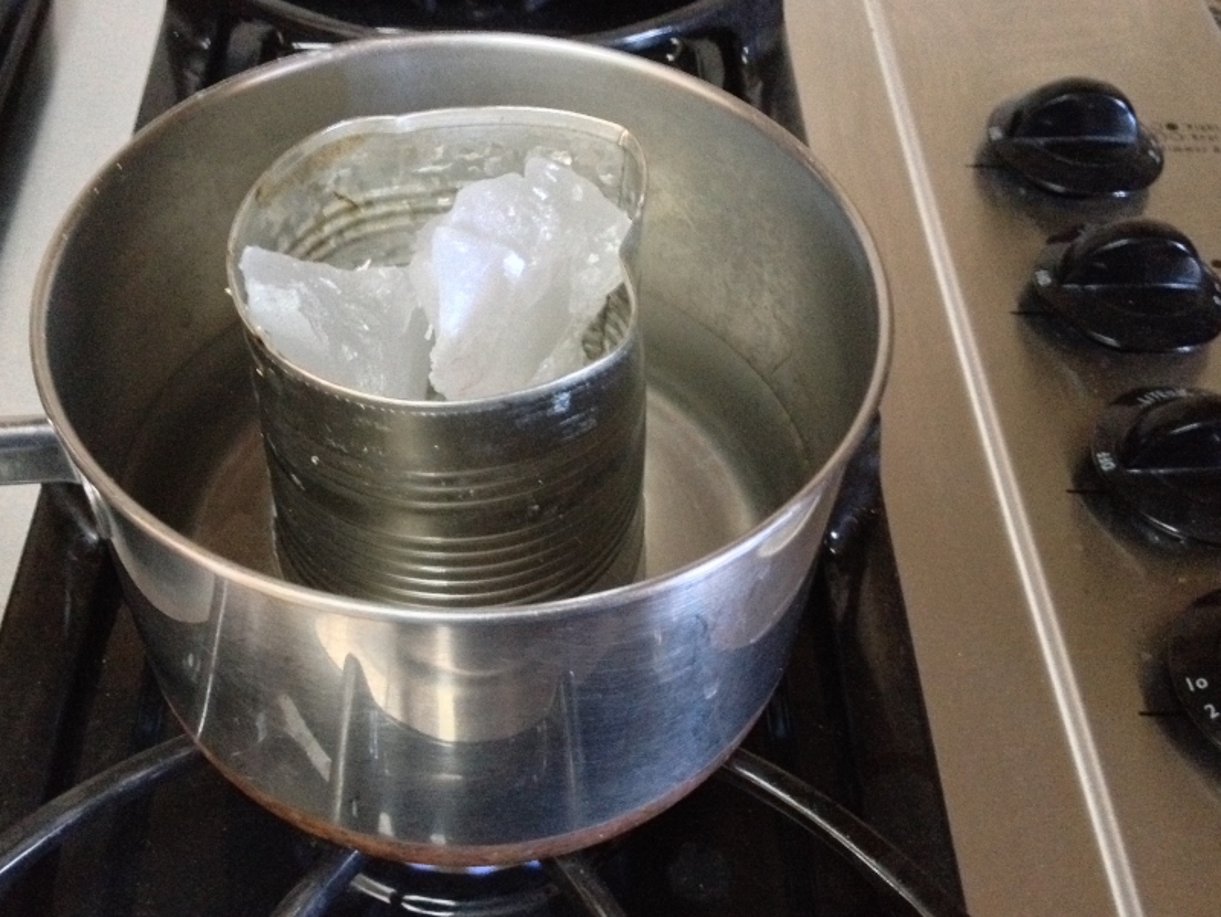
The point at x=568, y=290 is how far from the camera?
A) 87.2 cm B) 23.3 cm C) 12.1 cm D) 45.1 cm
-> D) 45.1 cm
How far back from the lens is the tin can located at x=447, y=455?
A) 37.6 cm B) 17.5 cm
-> A) 37.6 cm
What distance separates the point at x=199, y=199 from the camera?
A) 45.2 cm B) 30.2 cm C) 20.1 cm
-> A) 45.2 cm
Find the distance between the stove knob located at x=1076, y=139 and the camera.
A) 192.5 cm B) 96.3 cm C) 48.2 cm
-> C) 48.2 cm
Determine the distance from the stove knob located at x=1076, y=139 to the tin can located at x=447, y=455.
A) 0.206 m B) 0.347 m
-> A) 0.206 m
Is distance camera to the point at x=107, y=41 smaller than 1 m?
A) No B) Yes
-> B) Yes
